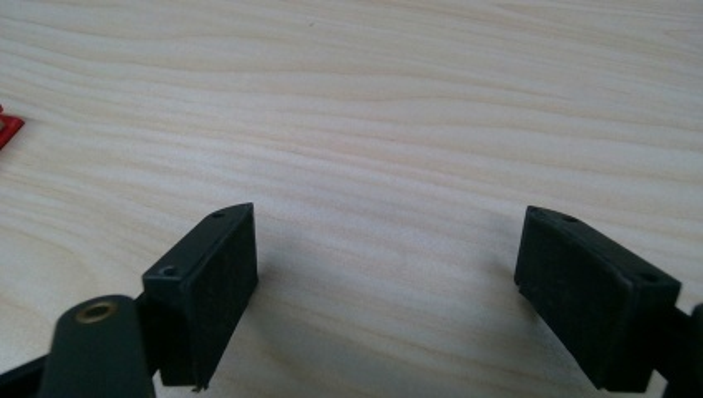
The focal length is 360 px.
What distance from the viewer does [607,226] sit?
0.111 metres

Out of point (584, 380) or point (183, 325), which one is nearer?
point (183, 325)

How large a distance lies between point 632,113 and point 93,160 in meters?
0.196

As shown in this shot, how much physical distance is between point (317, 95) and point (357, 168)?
3.7 cm

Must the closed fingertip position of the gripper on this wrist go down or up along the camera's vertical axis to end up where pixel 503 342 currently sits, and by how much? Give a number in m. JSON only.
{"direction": "down", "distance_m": 0.029}

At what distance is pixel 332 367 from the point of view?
91 millimetres

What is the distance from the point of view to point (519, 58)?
5.87 inches

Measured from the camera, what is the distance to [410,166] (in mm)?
122

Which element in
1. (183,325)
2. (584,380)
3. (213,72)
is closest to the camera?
(183,325)

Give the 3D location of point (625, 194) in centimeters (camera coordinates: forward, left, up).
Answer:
(11.6, -9.0, 0.2)

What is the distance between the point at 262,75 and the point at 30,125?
0.086 m

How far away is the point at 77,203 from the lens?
115 millimetres

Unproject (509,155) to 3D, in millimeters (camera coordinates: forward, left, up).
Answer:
(124, -55, 16)

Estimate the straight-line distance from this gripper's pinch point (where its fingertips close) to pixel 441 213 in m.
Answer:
0.020

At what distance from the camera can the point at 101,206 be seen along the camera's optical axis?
4.49 inches

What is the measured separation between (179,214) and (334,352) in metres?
0.064

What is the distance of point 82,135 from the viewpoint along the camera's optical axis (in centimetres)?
12.9

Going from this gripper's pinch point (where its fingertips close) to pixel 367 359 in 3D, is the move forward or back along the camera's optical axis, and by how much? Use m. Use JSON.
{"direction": "back", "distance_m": 0.020}

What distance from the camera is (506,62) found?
0.148 m

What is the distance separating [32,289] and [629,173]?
18.8cm

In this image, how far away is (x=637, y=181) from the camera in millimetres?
119

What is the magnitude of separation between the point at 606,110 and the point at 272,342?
14.3 cm

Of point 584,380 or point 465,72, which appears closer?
point 584,380

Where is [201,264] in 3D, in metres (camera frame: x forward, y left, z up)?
(0.064, 0.026, -0.011)

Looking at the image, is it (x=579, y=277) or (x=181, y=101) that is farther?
(x=181, y=101)

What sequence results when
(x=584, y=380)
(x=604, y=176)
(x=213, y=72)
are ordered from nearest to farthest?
(x=584, y=380) → (x=604, y=176) → (x=213, y=72)

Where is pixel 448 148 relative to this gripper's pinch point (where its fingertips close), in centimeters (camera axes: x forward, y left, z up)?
(1.4, -2.5, 2.6)
